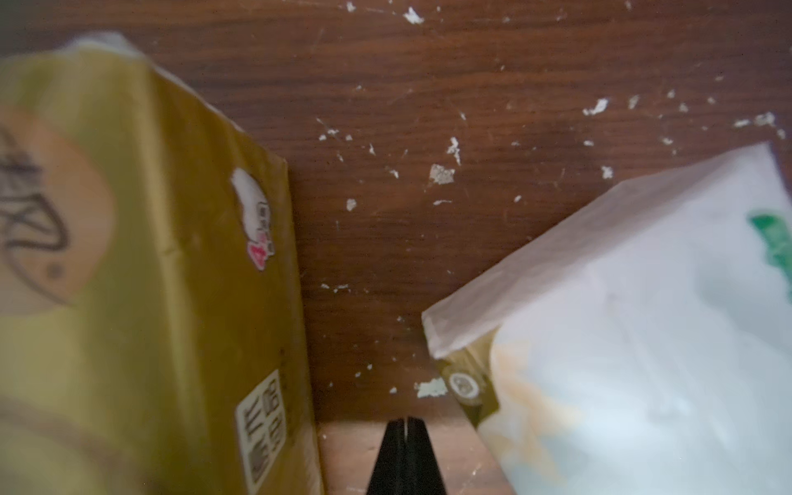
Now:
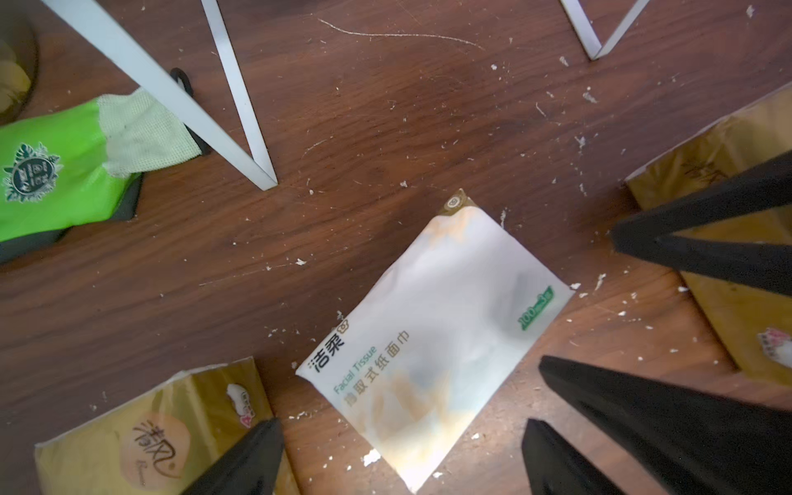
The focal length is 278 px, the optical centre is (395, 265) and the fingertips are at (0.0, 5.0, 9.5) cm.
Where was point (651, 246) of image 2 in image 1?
out of view
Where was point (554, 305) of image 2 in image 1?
out of view
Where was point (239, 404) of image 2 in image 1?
[250, 216]
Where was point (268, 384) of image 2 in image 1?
[303, 221]
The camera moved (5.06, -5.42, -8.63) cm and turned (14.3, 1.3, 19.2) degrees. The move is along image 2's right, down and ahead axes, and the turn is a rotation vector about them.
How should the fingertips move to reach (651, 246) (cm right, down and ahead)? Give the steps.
Match in image 1: out of view, so can't triangulate
Depth by eye ≈ 12.6 cm
Right of the camera = (x - centre x) × depth / focal length = (651 - 395) × 12.6 / 278 = 11.6 cm
Down from the camera = (y - centre y) × depth / focal length = (246 - 265) × 12.6 / 278 = -0.9 cm
Offset = (right, down, depth) - fingertips = (11.6, -0.9, 12.6) - (0.0, 5.0, 9.5) = (11.6, -5.9, 3.1) cm
Between the fingers? no
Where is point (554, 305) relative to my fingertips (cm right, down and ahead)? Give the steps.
Match in image 1: out of view, so can't triangulate
Depth by eye ≈ 15.2 cm
Right of the camera ≈ 8.7 cm
Down from the camera ≈ 2.0 cm
Offset = (right, down, depth) - fingertips = (8.7, 2.0, 15.2) - (0.0, 5.0, 9.5) = (8.7, -3.0, 5.7) cm
Between the fingers? no
